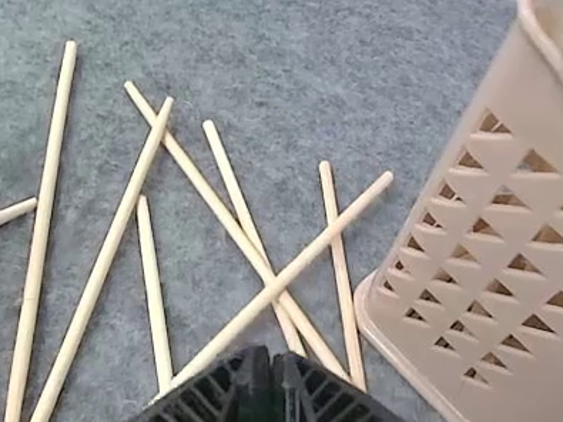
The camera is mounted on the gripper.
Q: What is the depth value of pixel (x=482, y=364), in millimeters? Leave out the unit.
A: 229
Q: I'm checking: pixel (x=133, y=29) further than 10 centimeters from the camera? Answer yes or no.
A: yes
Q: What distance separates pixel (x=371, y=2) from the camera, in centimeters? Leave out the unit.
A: 37.1
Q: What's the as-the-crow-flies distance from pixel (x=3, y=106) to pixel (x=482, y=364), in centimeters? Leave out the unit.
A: 23.2
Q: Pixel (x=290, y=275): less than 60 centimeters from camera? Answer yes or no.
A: yes
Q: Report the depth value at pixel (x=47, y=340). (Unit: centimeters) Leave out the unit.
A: 24.5
